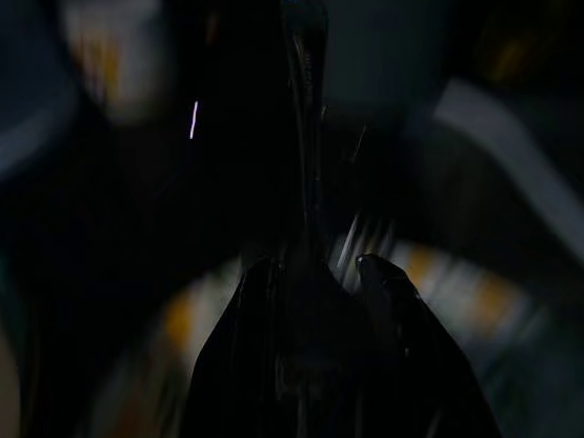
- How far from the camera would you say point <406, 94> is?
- About 29.9 cm from the camera.
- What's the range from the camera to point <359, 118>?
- I'd estimate 31.6 cm.
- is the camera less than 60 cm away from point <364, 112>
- Yep
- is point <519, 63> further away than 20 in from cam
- Nope
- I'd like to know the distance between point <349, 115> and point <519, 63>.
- Roughly 14.5 cm in a straight line.
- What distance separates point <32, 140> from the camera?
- Roughly 31.6 cm.
